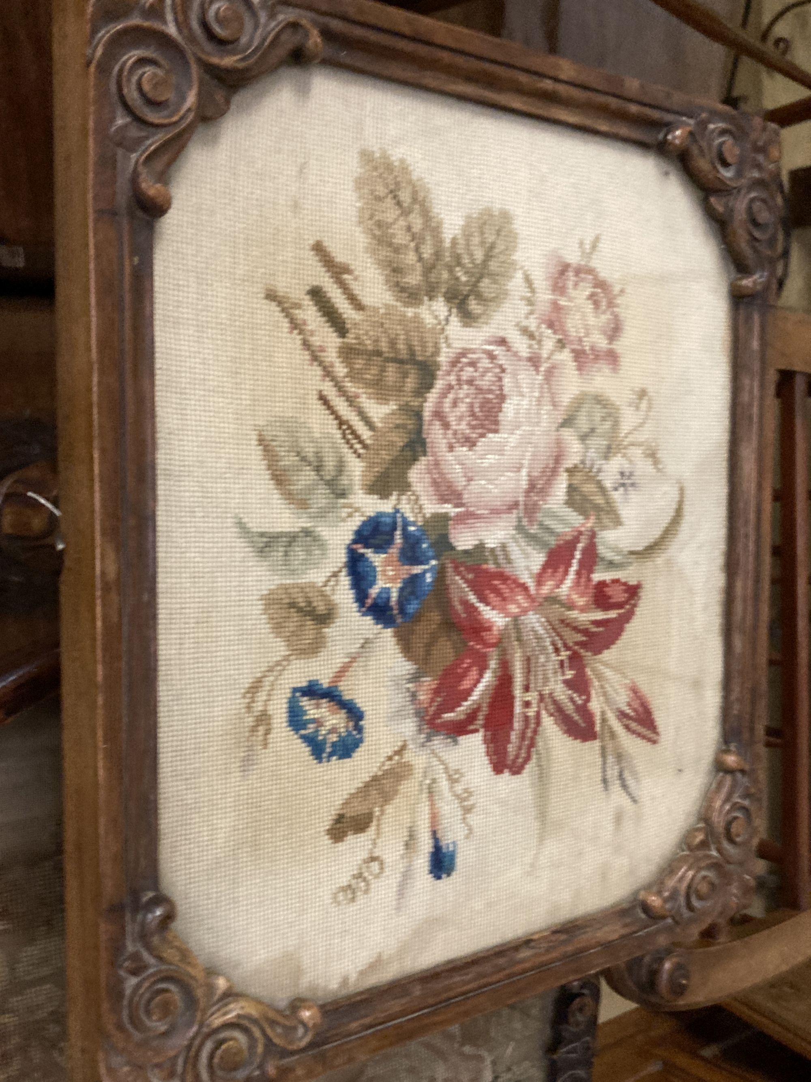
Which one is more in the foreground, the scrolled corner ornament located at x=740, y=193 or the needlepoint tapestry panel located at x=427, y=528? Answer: The needlepoint tapestry panel.
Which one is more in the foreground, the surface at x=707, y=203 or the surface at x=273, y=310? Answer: The surface at x=273, y=310.
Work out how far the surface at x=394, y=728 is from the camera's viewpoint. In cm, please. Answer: Approx. 70.2 cm.
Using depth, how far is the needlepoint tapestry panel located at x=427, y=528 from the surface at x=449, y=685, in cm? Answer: Approx. 8.9 cm.
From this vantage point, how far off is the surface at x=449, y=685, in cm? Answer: Approx. 72.3 cm.
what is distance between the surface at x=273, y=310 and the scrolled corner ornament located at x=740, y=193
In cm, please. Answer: Approx. 34.4 cm.
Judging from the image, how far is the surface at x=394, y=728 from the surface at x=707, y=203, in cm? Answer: Approx. 38.6 cm.
